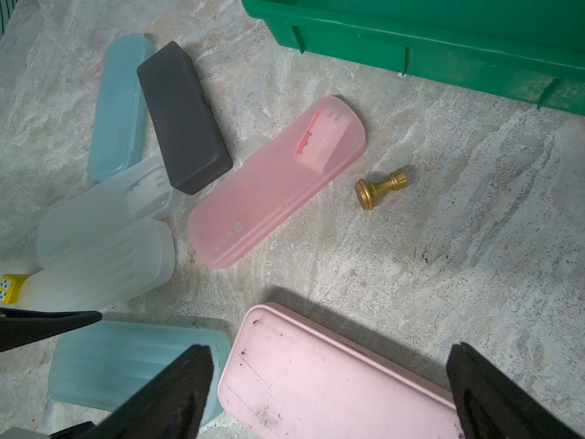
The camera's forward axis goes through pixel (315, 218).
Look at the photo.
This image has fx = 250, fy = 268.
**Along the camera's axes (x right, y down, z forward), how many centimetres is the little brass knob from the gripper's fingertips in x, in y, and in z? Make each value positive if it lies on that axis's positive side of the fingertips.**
(5.2, -7.4, 13.3)

